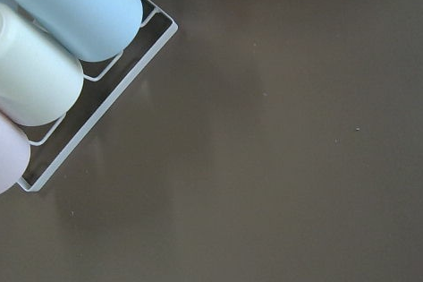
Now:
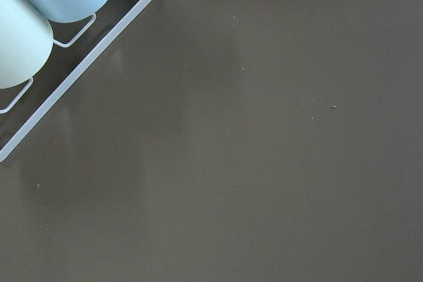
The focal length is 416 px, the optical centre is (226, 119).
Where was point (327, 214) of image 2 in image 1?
[353, 238]
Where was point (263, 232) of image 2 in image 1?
[290, 256]
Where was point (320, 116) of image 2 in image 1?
[343, 140]
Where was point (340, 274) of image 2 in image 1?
out of view
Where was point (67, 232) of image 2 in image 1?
[101, 258]
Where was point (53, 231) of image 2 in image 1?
[88, 257]
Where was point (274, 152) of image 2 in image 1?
[299, 177]
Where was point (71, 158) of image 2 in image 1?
[103, 187]
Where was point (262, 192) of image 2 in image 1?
[287, 216]
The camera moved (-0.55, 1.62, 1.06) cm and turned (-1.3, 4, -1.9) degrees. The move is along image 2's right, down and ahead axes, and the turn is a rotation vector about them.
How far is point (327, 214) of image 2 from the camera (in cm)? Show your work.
In image 1: (353, 238)
Lens distortion: small
Without the rotation = (353, 238) rotated by (1.3, -4, 1.9) degrees = (317, 229)
Disparity in y = 229 - 214 = 15 px
Pixels from centre = 229 - 119 = 110 px
Depth = (focal length · move down - pixels from centre · move ahead) / disparity = (416 · 1.62 - 110 · 1.06) / 15 = (673.92 - 116.6) / 15 = 557.32 / 15 = 37.2 cm
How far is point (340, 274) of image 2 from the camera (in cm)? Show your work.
In image 1: out of view, so can't triangulate
Estimated depth ≈ 35.6 cm
